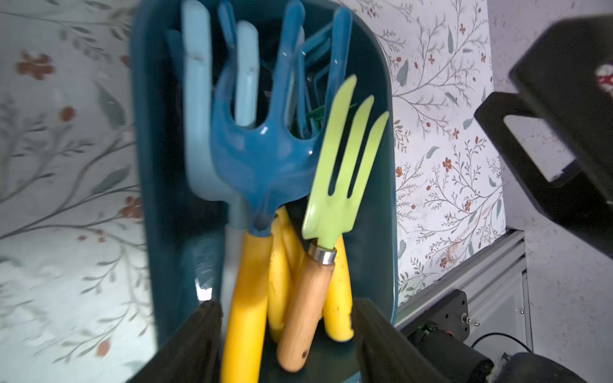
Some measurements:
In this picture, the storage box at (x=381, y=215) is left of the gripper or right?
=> Right
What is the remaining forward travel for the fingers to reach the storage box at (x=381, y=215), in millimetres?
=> 84 millimetres
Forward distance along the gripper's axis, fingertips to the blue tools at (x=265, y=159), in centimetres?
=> 5.4 centimetres
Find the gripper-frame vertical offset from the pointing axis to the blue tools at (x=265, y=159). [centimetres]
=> Up by 4.7 centimetres
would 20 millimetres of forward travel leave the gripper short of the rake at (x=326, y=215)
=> Yes
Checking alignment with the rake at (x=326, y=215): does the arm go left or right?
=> Right
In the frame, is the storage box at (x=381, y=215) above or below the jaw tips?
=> Above
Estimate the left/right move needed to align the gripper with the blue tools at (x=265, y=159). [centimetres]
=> Left by 1.5 centimetres
